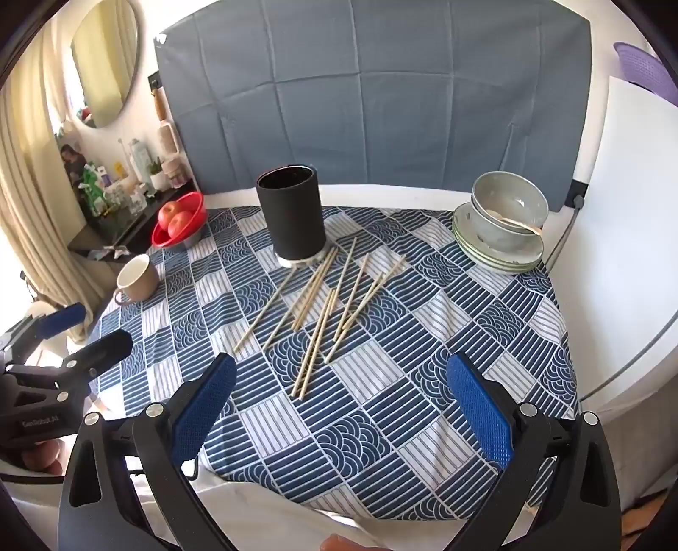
Someone directly in front of the camera, looking back at it, wants to face the beige mug at (137, 280). Should they turn left or right? -> right
Suppose a robot must pull the beige mug at (137, 280), not push it, so it ends up further off-centre in the image. Which side of the beige mug at (137, 280) should the gripper hold, right or left? -> left
